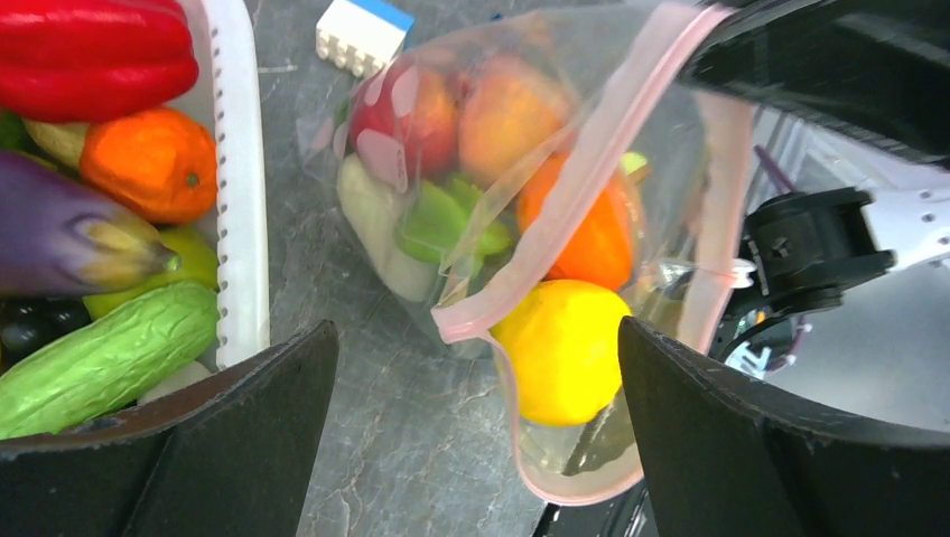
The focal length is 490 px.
If we keep only the pixel columns to the right of the food at 100,366's center, is the lemon at 556,335's center kept?
[a] no
[b] yes
b
Is it wrong to say the food at 100,366 isn't to the right of the lemon at 556,335?
[a] no
[b] yes
a
